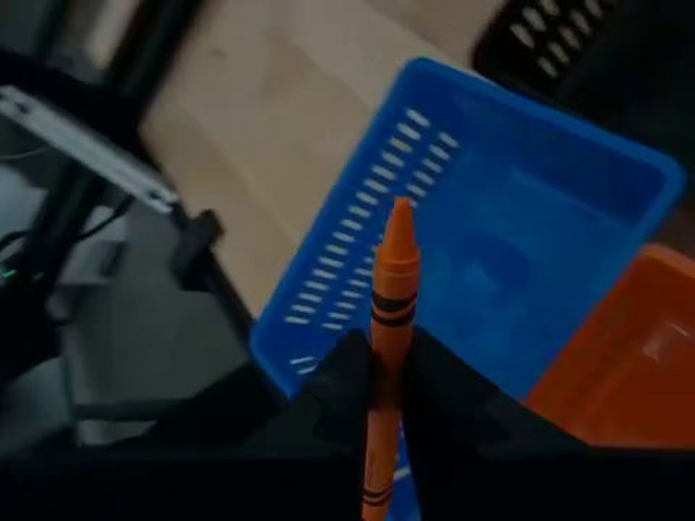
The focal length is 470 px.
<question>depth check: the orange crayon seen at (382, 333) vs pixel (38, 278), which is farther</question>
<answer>Pixel (38, 278).</answer>
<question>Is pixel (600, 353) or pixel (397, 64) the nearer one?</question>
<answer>Pixel (600, 353).</answer>
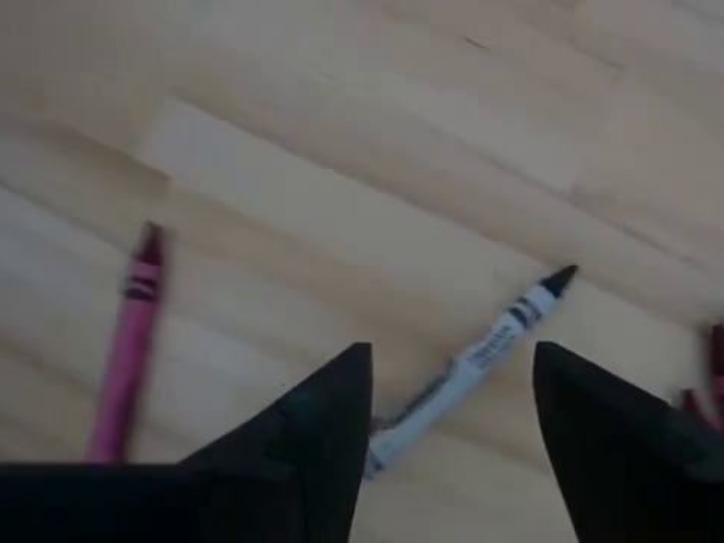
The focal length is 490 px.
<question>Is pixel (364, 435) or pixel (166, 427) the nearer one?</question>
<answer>Pixel (364, 435).</answer>
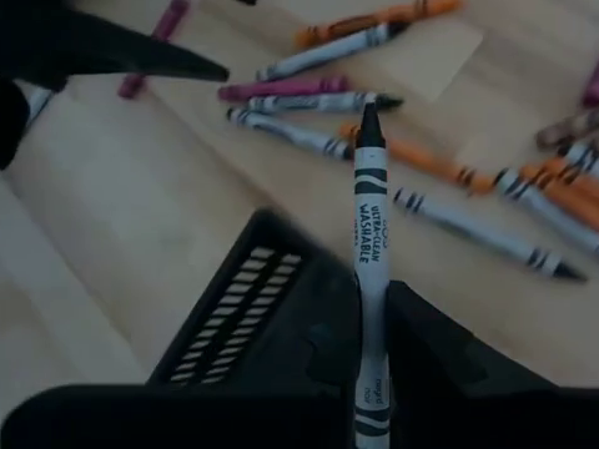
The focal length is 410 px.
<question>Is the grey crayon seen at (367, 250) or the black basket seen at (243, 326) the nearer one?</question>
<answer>The grey crayon.</answer>
